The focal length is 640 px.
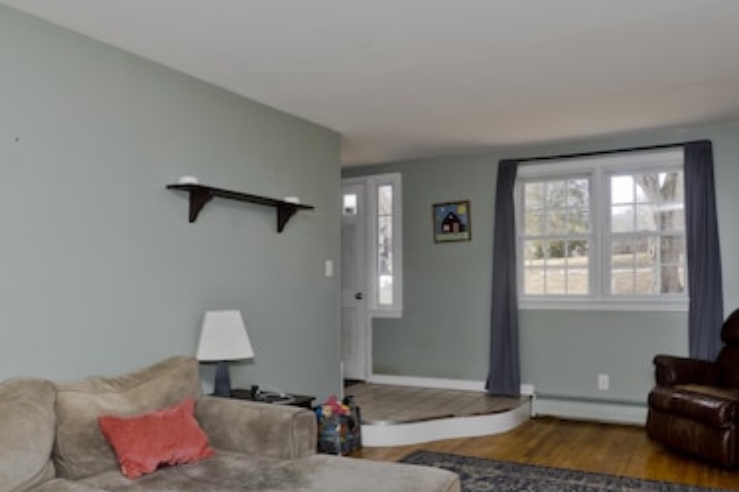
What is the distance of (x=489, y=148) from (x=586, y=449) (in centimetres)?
273

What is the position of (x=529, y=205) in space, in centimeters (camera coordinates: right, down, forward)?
(145, -35, 580)

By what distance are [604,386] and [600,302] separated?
73cm

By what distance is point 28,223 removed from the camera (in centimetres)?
278

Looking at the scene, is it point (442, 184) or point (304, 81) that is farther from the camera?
point (442, 184)

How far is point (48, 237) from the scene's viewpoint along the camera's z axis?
2.85 m

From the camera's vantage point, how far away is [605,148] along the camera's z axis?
5.38 m

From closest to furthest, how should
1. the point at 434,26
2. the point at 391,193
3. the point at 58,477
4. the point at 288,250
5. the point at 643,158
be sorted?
the point at 58,477 → the point at 434,26 → the point at 288,250 → the point at 643,158 → the point at 391,193

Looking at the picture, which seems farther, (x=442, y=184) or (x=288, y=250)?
(x=442, y=184)

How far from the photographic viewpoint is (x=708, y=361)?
4776 millimetres

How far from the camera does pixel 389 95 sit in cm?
407

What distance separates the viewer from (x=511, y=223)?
5.71 metres

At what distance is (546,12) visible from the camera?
113 inches

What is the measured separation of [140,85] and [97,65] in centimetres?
25

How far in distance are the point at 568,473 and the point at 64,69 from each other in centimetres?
353

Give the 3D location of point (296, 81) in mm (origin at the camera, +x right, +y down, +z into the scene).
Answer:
(-422, -945, 3781)

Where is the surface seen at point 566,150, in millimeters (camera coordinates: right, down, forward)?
(1714, -816, 5592)

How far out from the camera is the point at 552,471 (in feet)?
12.7

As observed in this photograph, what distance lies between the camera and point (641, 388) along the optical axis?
5220 millimetres

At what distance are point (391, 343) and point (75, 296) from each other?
12.6ft

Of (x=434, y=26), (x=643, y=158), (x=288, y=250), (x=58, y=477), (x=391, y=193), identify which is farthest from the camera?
(x=391, y=193)

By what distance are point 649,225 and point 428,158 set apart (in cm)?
208

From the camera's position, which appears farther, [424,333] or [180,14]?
[424,333]
